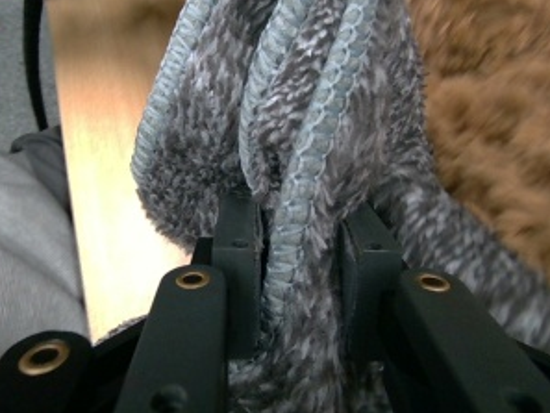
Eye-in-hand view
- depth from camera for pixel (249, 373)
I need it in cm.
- 7.9 centimetres
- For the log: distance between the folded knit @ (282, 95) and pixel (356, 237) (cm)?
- 3.2 centimetres
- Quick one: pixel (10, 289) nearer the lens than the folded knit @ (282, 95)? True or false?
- false
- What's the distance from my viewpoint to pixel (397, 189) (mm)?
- 97 millimetres
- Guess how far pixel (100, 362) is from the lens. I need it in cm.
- 6.2 centimetres
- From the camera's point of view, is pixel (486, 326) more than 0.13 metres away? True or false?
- false
